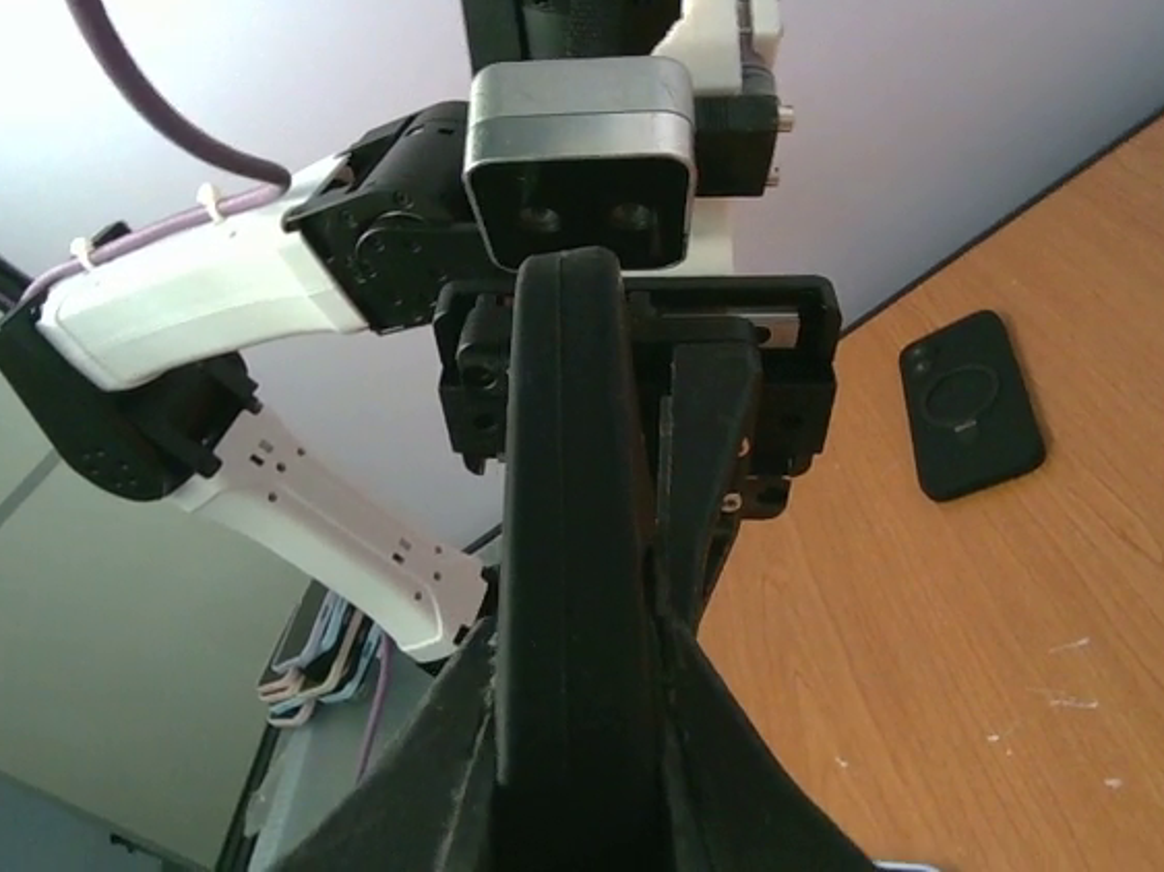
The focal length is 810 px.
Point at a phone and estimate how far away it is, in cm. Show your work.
Location: (976, 439)
Edges: (911, 423), (1023, 386)
Span in pixels = √((1023 − 911)² + (423 − 386)²) = 118 px
True span ≈ 7.3 cm
Distance from the camera = focal length × true span ÷ span in pixels = 810 × 7.3 ÷ 118 = 50.1 cm
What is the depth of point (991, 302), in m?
0.598
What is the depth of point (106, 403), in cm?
39.8
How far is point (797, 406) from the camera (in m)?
0.211
